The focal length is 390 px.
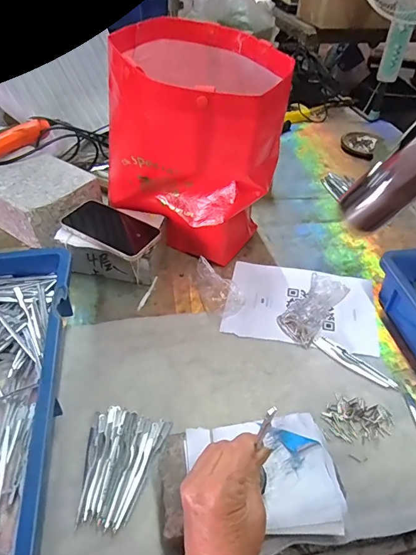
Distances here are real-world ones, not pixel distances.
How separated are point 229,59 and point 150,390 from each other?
18.91 inches

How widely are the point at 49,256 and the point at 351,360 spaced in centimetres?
42.1

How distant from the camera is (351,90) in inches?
76.33

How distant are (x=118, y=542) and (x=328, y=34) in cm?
158.0

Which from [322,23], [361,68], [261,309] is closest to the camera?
[261,309]

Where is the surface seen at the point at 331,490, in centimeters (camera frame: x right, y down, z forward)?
(11.1, 19.0, 34.7)

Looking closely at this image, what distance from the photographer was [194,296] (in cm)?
56.8

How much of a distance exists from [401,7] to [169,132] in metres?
1.08

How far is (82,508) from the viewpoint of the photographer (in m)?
0.37

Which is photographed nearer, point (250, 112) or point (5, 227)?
point (250, 112)

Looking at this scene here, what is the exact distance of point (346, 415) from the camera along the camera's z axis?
1.455 ft

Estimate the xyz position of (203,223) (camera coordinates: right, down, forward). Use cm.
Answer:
(-0.6, -7.9, 57.1)

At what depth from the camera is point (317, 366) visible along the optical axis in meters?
0.49

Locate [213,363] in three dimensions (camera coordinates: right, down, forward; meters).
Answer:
(0.006, 0.109, 0.491)

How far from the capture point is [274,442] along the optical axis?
376 millimetres

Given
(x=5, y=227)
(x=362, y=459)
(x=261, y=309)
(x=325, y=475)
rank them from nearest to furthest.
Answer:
(x=325, y=475) → (x=362, y=459) → (x=261, y=309) → (x=5, y=227)

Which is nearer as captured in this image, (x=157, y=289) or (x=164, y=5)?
(x=157, y=289)

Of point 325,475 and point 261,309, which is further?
point 261,309

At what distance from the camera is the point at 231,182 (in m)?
0.54

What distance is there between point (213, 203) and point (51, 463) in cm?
38.2

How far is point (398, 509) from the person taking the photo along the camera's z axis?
1.219 feet

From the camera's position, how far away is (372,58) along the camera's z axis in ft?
6.69

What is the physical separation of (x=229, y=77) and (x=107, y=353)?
432mm
